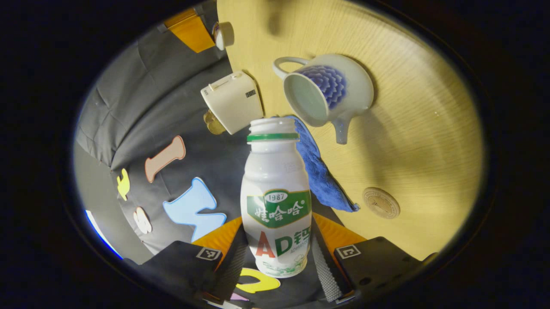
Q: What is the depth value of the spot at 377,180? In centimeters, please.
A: 18.5 cm
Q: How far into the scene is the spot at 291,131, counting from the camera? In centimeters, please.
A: 9.7 cm
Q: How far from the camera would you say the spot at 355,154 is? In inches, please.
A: 8.2 in
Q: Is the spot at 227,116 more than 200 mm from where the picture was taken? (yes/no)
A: yes
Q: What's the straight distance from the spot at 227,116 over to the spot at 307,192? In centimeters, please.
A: 42.1 cm
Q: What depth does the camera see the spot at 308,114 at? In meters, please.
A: 0.129 m
